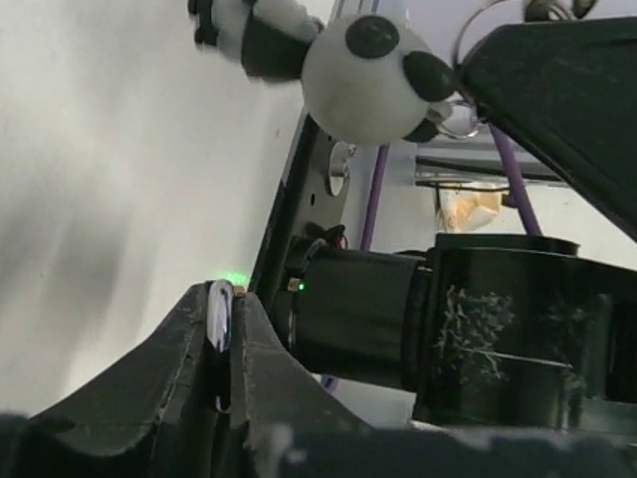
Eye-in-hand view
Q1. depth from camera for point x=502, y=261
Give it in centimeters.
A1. roughly 25.6 cm

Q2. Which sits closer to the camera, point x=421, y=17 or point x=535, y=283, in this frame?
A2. point x=535, y=283

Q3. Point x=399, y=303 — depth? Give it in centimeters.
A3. roughly 28.0 cm

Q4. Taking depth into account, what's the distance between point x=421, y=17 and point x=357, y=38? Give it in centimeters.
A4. roughly 45.0 cm

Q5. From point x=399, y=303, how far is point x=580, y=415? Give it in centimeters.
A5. roughly 7.8 cm

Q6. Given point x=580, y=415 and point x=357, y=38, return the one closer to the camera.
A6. point x=357, y=38

